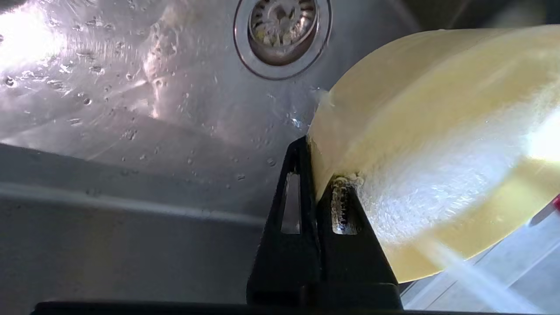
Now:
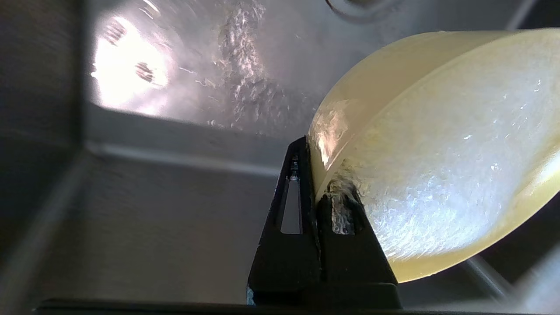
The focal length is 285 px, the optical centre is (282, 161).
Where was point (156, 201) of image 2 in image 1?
[17, 256]
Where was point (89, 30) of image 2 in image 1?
out of view
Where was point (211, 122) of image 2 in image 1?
[106, 162]
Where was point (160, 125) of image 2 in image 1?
[36, 161]
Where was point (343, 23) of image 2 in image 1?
[258, 82]
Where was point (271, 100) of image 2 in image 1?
[177, 144]
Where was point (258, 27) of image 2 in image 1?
[170, 74]
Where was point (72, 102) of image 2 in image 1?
out of view
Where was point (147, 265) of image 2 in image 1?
out of view
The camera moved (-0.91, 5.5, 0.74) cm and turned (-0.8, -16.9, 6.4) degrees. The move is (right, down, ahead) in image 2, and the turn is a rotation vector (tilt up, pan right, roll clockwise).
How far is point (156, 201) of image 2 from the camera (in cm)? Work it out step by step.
In image 1: (17, 256)
Lens distortion: small
Without the rotation = (17, 256) rotated by (0.8, 16.9, -6.4) degrees = (152, 254)
Shift in y = 254 − 201 = 53 px
Pixels from centre = 254 − 161 = 93 px
Depth = (focal length × move down − pixels from centre × move ahead) / shift = (285 × 5.5 − 93 × 0.74) / 53 = (1567.5 − 68.82) / 53 = 1498.68 / 53 = 28.3 cm
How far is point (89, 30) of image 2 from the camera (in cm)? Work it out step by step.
In image 1: out of view, so can't triangulate
Depth by eye ≈ 23.7 cm
